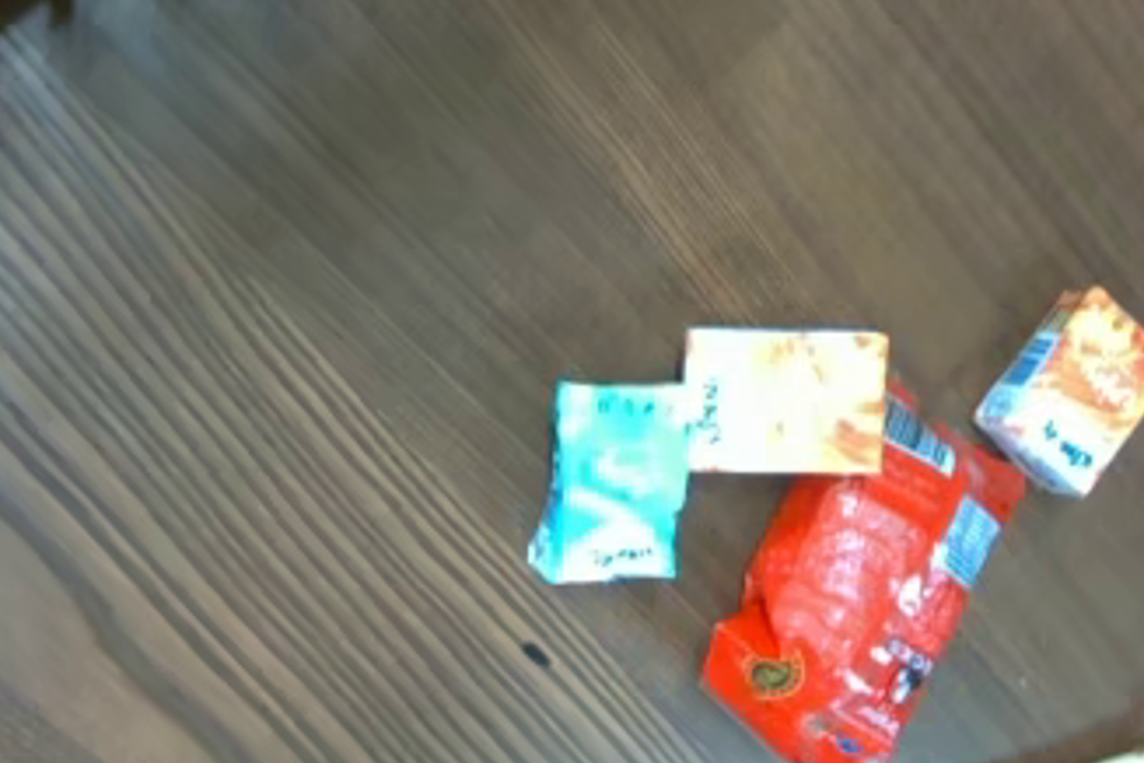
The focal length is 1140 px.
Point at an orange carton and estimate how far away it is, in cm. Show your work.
Location: (1068, 400)
Opposite edges: (1021, 465), (1131, 320)
Size in pixels = sqrt((1131 - 1021)**2 + (465 - 320)**2) = 182 px
Actual size ~ 7.6 cm
Depth = focal length * actual size / size in pixels = 1140 * 7.6 / 182 = 47.6 cm
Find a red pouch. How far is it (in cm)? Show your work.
Location: (827, 645)
Opposite edges: (781, 754), (929, 429)
Size in pixels = sqrt((929 - 781)**2 + (754 - 429)**2) = 357 px
Actual size ~ 13.8 cm
Depth = focal length * actual size / size in pixels = 1140 * 13.8 / 357 = 44.1 cm
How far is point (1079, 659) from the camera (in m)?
0.521
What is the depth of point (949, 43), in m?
0.462
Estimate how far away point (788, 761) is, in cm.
43.7
